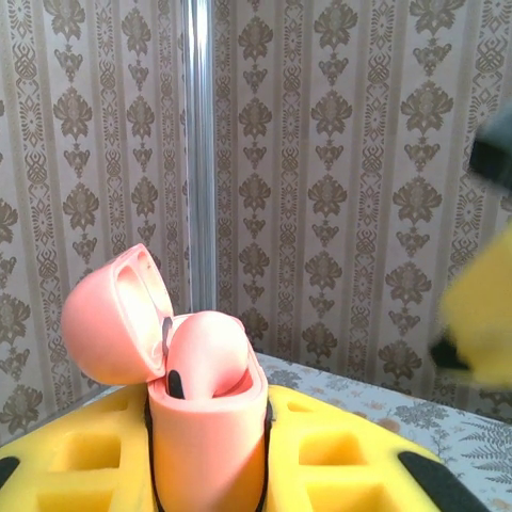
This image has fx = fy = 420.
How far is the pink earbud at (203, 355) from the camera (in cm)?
7.9
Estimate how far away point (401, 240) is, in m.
0.659
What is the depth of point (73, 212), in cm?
62.3
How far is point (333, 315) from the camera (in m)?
0.755
